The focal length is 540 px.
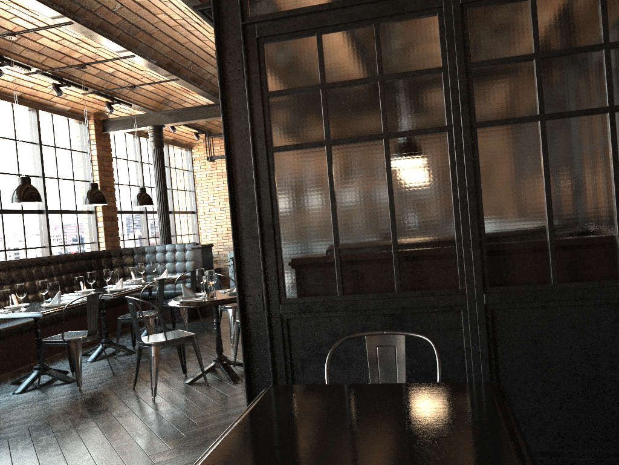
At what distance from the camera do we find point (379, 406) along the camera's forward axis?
5.46 feet

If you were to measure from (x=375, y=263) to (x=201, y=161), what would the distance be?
11.1m

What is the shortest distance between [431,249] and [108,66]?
19.8 feet

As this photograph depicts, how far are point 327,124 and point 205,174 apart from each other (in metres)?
10.9

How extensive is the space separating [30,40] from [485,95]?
17.6 feet

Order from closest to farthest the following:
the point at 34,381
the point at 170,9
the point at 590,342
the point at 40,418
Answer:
the point at 590,342 → the point at 40,418 → the point at 34,381 → the point at 170,9

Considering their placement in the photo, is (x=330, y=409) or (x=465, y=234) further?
(x=465, y=234)

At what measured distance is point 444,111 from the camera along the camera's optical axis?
2747 millimetres

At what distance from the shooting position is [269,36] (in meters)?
2.92

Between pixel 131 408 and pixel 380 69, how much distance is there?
3.23 meters

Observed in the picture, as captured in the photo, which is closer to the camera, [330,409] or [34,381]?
[330,409]

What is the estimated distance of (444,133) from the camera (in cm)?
275

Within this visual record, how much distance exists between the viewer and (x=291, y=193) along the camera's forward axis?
2.94 metres

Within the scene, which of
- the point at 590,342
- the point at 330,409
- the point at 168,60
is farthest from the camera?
the point at 168,60

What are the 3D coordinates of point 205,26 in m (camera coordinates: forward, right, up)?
(5.88, -1.14, 2.26)

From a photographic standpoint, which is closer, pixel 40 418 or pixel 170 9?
pixel 40 418

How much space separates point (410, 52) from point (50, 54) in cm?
524

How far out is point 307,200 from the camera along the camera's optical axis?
292 centimetres

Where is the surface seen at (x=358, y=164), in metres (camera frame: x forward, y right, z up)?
(2.85, 0.26, 0.36)

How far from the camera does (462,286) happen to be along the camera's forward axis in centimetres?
274

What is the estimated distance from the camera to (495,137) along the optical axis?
270 cm

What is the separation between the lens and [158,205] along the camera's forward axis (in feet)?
30.4

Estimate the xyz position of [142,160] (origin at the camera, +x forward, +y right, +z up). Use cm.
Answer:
(1123, -349, 150)
